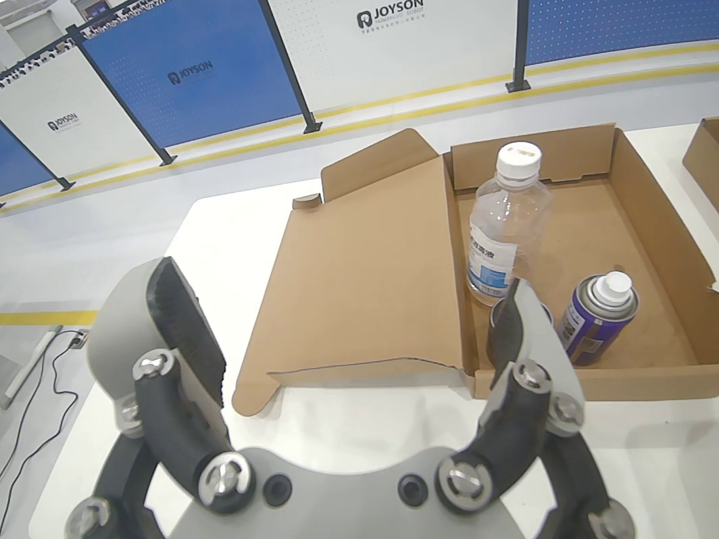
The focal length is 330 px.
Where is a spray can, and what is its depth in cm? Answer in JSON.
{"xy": [596, 317], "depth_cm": 23.7}
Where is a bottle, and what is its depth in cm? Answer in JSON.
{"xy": [507, 227], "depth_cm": 26.2}
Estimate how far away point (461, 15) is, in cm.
185.8
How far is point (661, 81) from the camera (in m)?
1.71
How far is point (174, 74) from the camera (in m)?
2.34
